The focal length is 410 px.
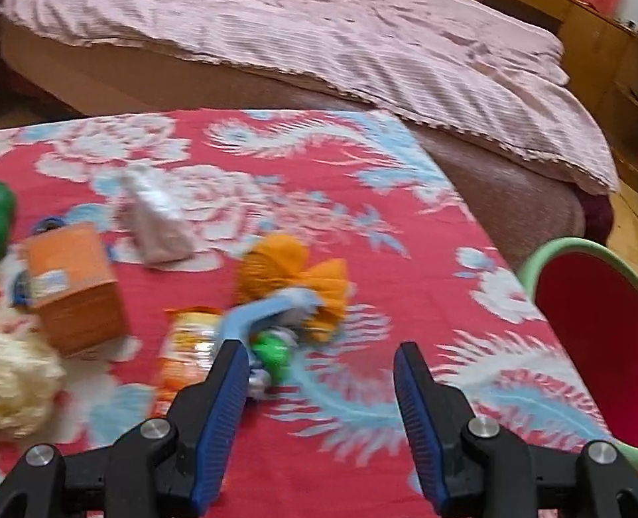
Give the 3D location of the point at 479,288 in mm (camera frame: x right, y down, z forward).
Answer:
(114, 21, 274)

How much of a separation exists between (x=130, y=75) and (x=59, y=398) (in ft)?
2.900

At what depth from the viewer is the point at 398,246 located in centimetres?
28.9

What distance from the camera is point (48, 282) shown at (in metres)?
0.156

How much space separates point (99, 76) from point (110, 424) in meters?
1.013

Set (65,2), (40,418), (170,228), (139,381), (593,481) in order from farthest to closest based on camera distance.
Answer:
(65,2) → (170,228) → (139,381) → (40,418) → (593,481)

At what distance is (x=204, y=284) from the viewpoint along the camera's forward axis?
0.236 metres

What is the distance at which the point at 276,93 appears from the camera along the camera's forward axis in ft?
2.317

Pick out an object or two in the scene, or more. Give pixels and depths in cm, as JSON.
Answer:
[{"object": "white wrapper", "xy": [156, 219], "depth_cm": 22.9}, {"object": "orange snack packet", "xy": [186, 359], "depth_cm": 17.8}, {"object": "orange bow", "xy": [298, 272], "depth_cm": 23.3}, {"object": "pink-covered bed", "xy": [298, 27], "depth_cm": 74.7}, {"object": "orange box", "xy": [76, 289], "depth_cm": 15.8}, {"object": "cream crumpled ball", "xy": [0, 382], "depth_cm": 13.5}]

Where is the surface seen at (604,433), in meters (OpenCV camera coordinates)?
(0.188, 0.117, 0.203)

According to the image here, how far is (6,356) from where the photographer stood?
139 mm

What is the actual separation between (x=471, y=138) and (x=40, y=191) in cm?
61.7

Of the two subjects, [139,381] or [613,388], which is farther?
[613,388]

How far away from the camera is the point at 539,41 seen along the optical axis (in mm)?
1317

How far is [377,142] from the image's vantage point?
0.385 meters

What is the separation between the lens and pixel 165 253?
0.236 meters

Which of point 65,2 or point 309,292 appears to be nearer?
point 309,292

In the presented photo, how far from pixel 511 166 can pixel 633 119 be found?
6.763ft
